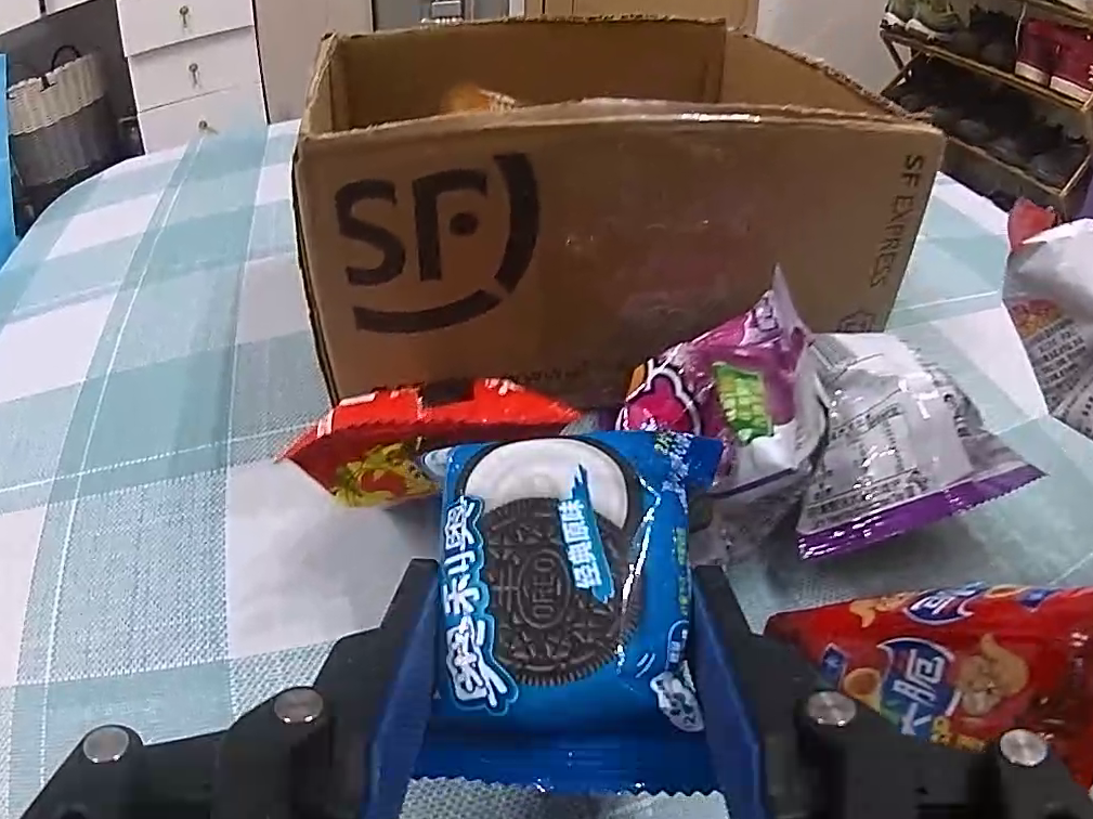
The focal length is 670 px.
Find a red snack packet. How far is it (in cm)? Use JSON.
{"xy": [365, 449], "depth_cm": 15.1}
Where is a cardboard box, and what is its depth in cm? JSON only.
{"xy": [570, 234], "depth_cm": 18.3}
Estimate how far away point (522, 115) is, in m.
0.160
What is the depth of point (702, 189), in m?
0.182
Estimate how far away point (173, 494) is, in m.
0.199
